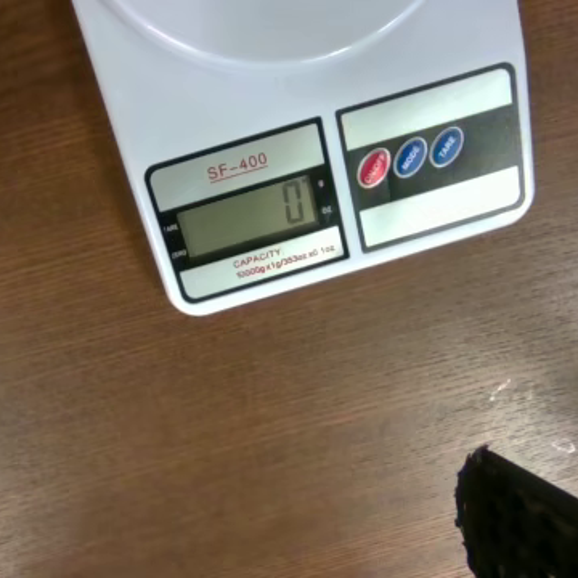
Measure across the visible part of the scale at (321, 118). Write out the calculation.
Real size ≈ 15.7 cm
Edge pixels: (122, 157), (532, 157)
Apparent size = 532 - 122 = 410 px
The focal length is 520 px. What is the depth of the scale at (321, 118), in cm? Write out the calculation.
Depth = focal length · real size / apparent size = 520 · 15.7 / 410 = 19.9 cm
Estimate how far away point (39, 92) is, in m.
0.204
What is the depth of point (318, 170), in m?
0.197
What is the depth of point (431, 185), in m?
0.202
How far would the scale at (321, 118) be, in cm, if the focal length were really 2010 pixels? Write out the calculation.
Depth = focal length · real size / apparent size = 2010 · 15.7 / 410 = 77.0 cm
